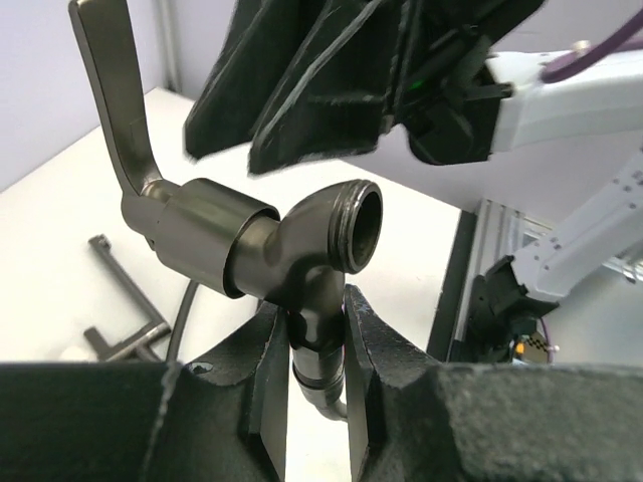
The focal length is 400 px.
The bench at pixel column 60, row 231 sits 59 centimeters from the camera.
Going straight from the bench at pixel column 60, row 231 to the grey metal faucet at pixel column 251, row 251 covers 61 centimeters.
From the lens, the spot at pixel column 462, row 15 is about 23 centimeters away.
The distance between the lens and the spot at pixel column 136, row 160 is 12 centimeters.
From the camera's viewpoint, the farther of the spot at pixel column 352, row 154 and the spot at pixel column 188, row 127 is the spot at pixel column 352, row 154.
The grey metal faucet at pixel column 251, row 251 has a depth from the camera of 11 centimeters.
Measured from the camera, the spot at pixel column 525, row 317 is 51 centimeters away.
